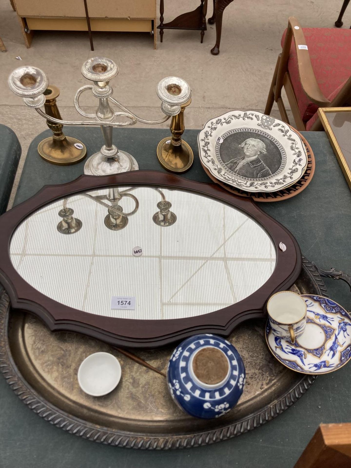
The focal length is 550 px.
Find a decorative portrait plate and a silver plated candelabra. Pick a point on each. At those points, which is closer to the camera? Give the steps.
Decorative portrait plate: at (252, 151), depth: about 129.2 cm
Silver plated candelabra: at (104, 113), depth: about 111.3 cm
Comparison: 111.3 < 129.2
Closer to the camera: silver plated candelabra
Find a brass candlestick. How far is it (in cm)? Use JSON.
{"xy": [58, 140], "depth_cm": 128.6}
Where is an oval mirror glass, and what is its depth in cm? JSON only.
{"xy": [142, 253], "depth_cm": 113.2}
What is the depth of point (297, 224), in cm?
123.8
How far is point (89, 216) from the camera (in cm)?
117.6
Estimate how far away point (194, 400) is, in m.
0.92
